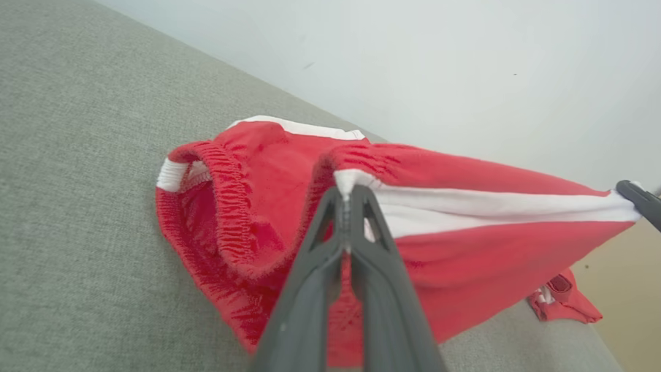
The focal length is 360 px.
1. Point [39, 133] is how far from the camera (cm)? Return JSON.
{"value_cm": 19.1}
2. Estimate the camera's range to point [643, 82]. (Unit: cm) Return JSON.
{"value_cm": 79.7}
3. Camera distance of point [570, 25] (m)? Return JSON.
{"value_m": 0.662}
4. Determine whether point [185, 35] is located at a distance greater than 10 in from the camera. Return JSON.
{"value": true}
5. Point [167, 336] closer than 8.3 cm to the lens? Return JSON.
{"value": false}
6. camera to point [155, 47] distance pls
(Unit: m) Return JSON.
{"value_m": 0.334}
